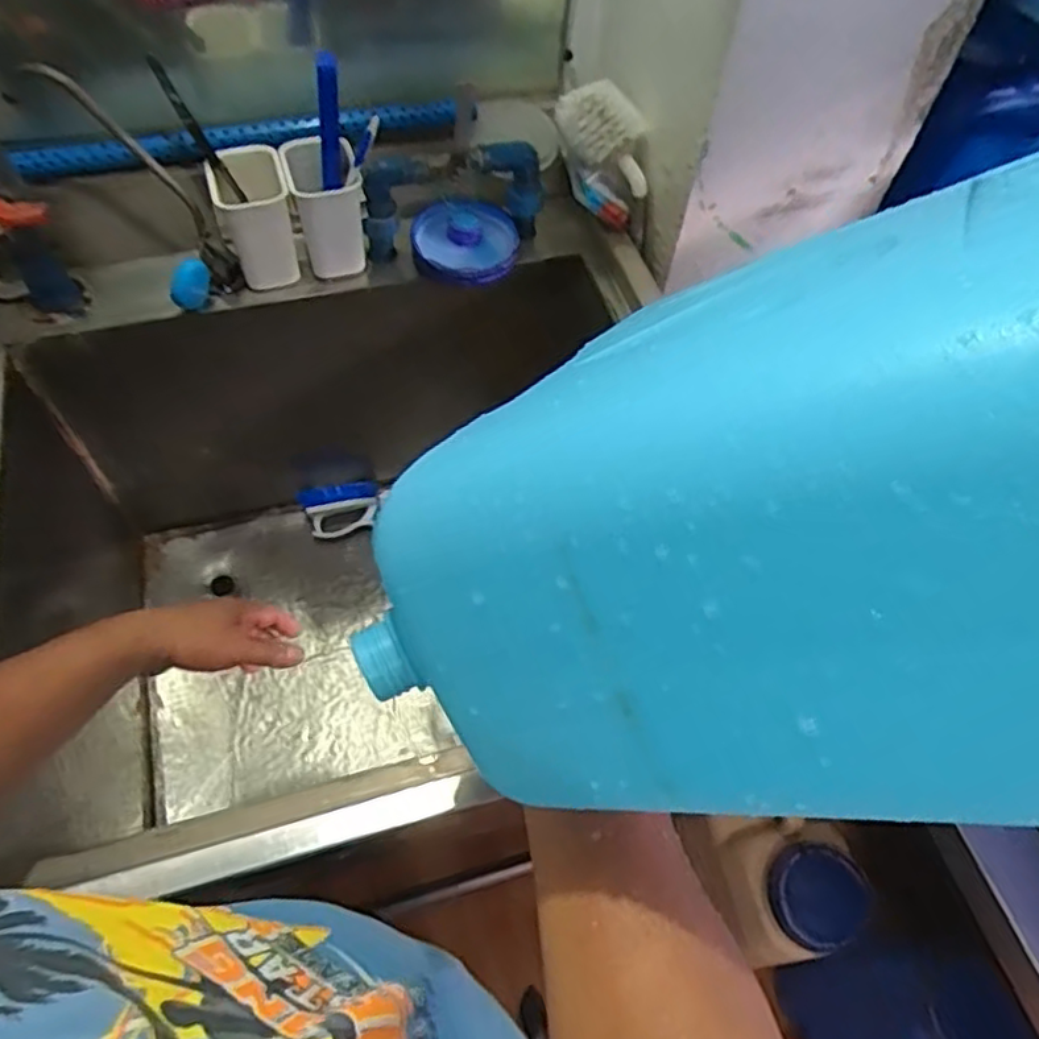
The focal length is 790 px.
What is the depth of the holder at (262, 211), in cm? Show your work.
Edges: (238, 147), (274, 289)
Actual span ~ 14.7 cm
Span in the image = sqrt((274 - 238)**2 + (289 - 147)**2) = 146 px
Distance = focal length * actual span / span in the image = 790 * 14.7 / 146 = 79.5 cm
